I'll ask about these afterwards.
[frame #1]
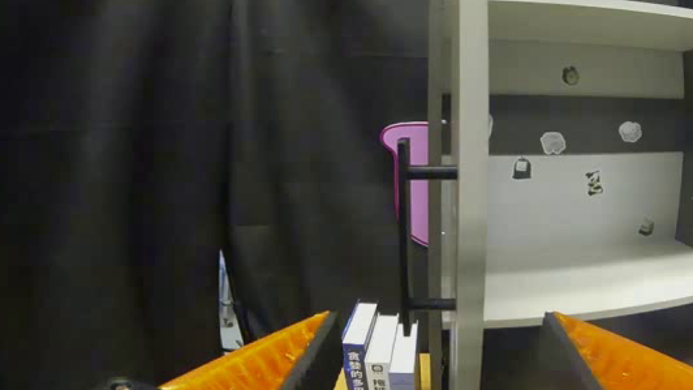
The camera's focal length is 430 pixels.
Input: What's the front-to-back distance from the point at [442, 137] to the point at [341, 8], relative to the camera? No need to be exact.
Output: about 306 mm
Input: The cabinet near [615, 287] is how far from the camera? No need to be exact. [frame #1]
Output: about 509 mm
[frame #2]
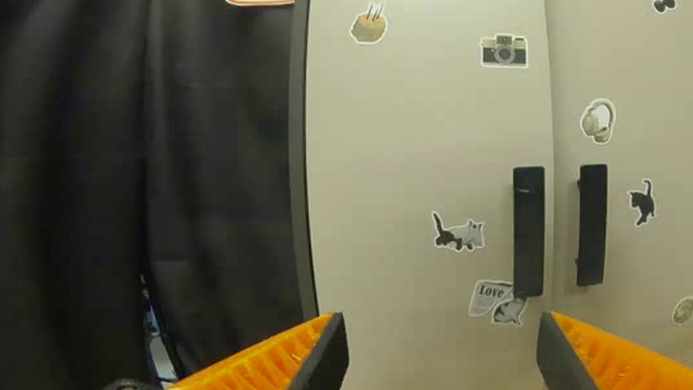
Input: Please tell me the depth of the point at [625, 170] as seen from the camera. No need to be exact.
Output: about 348 mm
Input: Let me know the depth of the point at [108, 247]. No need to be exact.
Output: about 646 mm
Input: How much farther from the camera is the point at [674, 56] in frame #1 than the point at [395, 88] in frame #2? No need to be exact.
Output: 191 mm
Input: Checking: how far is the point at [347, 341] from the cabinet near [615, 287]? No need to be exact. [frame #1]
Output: about 401 mm
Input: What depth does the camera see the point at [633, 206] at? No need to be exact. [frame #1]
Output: about 645 mm
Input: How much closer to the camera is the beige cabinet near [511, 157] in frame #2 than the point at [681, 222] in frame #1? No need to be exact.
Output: 246 mm
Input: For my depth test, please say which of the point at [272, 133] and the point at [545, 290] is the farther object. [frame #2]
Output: the point at [272, 133]
